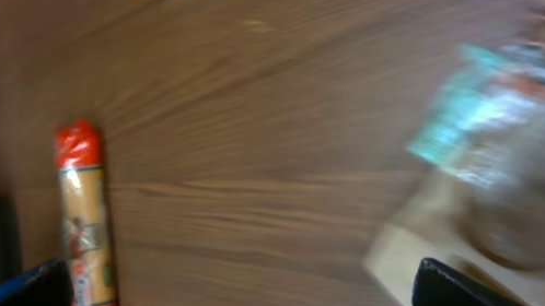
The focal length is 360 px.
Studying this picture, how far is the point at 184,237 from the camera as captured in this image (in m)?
0.395

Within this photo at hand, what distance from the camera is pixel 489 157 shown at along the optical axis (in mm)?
247

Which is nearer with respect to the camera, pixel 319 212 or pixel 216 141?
pixel 319 212

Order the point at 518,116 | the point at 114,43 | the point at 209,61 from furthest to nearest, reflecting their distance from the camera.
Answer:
the point at 114,43
the point at 209,61
the point at 518,116

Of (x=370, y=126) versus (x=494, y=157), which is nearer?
(x=494, y=157)

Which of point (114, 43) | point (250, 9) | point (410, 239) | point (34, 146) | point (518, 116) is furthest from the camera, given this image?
point (34, 146)

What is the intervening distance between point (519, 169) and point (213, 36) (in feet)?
0.909

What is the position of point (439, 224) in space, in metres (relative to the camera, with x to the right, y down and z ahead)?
(0.118, 0.051, 0.264)

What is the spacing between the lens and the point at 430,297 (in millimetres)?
92

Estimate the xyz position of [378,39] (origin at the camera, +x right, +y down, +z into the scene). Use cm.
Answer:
(8.0, -8.6, 27.6)

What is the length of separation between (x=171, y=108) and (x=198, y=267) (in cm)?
17.9

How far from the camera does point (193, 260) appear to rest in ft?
1.280

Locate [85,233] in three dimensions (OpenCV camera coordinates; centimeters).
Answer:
(-24.3, 10.5, 44.2)

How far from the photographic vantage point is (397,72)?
0.271 meters

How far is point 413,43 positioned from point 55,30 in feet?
1.666

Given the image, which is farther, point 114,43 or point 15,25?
point 15,25

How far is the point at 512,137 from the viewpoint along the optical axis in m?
0.239

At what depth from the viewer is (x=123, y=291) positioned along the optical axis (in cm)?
46.2

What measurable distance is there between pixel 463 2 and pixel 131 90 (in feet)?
1.151

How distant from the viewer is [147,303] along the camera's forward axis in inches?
17.21

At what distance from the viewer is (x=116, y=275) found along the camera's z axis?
18.38 inches

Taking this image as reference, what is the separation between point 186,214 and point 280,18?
0.228 meters
